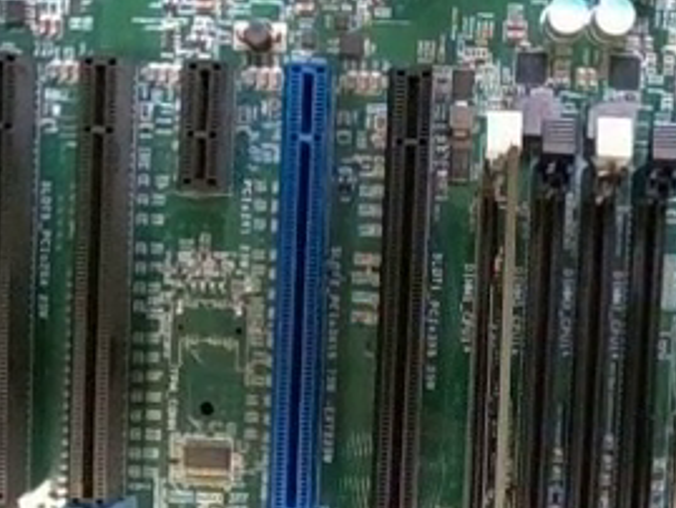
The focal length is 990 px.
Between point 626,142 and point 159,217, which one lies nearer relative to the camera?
point 626,142

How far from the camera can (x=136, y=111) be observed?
207 mm

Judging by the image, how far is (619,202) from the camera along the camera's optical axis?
0.195 meters

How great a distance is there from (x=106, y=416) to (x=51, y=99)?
0.215 feet

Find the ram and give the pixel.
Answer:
[506, 350]

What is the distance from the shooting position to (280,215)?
0.655 feet

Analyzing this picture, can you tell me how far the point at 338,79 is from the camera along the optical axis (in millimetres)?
204

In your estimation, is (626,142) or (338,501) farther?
(338,501)

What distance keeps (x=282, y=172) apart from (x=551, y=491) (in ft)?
0.274

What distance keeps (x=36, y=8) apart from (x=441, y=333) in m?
0.105

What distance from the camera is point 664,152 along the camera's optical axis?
0.179m

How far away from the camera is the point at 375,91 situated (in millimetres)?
203

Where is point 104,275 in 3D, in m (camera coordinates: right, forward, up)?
(-0.046, 0.199, -0.004)

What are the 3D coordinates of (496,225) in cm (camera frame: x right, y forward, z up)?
(3.2, 19.8, 0.6)

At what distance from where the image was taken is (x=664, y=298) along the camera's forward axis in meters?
0.196

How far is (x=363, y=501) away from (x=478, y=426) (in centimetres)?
2.8

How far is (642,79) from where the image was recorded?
19.8cm
